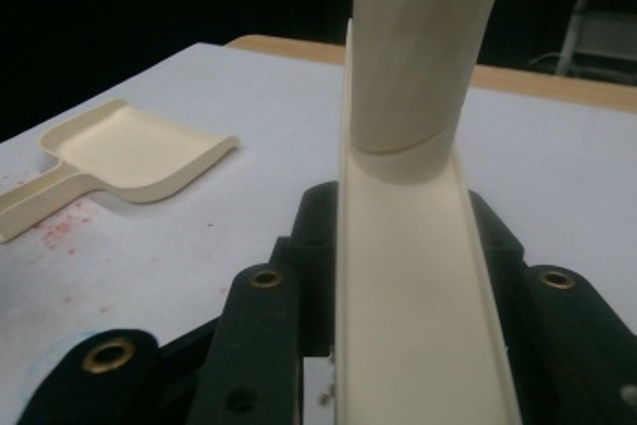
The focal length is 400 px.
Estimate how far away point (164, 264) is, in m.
0.264
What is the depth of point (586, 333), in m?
0.059
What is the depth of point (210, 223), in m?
0.290
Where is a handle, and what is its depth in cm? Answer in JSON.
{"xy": [4, 218], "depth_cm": 28.5}
